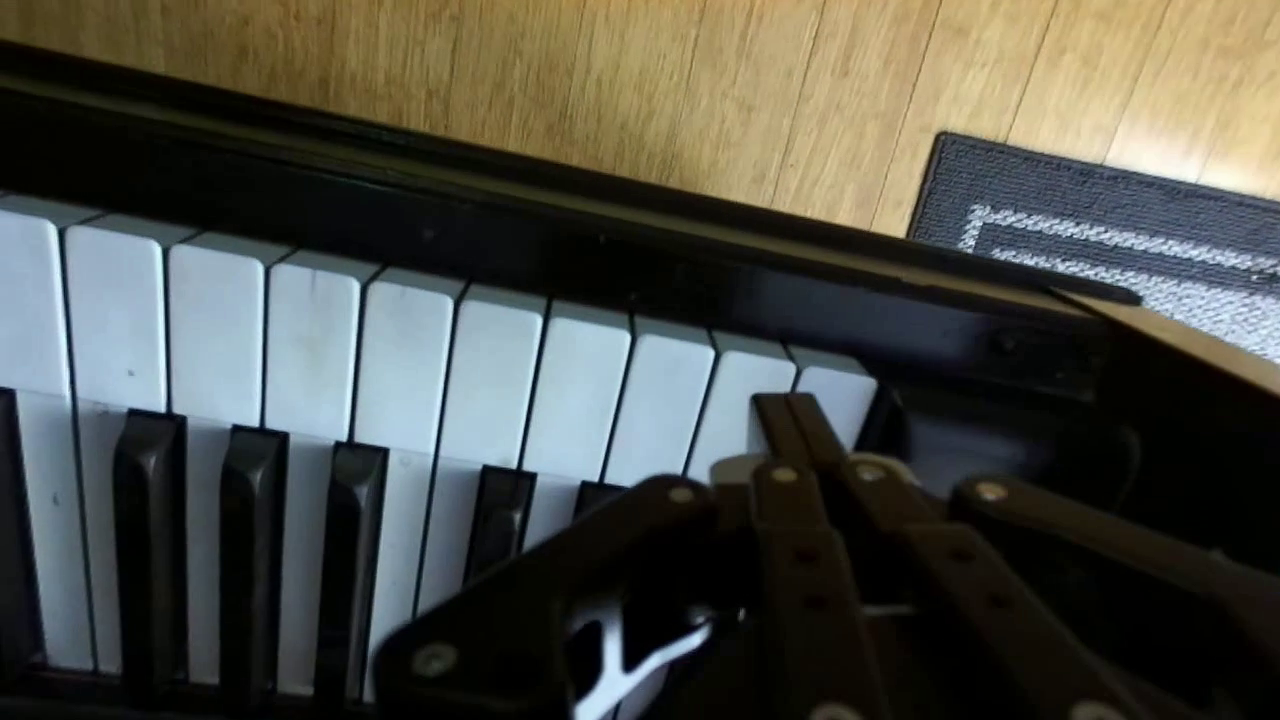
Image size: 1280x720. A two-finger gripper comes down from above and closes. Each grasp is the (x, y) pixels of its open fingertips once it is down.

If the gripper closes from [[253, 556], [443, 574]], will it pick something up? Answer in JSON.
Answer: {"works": false, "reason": "blocked"}

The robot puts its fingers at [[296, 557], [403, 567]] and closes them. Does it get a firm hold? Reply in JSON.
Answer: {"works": true}

